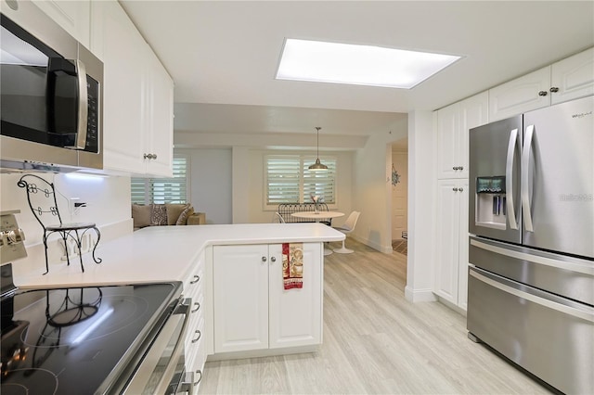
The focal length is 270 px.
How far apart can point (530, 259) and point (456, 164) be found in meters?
1.18

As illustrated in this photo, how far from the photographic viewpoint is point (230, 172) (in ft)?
22.9

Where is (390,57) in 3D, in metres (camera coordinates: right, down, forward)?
(0.71, -1.07, 2.09)

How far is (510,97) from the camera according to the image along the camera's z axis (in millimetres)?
2127

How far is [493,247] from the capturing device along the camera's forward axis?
6.62 feet

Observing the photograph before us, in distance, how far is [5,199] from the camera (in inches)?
40.6

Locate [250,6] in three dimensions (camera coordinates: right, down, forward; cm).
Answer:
(-22, -90, 129)

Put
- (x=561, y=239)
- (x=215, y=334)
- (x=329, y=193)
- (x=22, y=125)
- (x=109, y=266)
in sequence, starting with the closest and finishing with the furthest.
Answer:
(x=22, y=125)
(x=109, y=266)
(x=561, y=239)
(x=215, y=334)
(x=329, y=193)

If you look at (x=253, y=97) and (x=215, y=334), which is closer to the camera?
(x=215, y=334)

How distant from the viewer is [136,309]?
848mm

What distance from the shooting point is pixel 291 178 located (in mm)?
7094

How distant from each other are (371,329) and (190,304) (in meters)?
1.86

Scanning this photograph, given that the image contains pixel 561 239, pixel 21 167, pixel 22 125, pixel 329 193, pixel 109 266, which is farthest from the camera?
pixel 329 193

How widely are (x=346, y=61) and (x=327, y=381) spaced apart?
2.31 meters

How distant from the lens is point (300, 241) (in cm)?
195

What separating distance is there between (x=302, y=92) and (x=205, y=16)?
3.81ft

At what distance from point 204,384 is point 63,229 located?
1.32 meters

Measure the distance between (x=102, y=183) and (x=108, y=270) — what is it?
800mm

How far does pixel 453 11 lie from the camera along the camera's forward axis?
1316 mm

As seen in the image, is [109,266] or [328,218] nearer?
[109,266]

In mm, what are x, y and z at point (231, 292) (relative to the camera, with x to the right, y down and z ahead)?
(-461, 671, 1929)

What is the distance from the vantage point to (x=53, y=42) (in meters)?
0.77
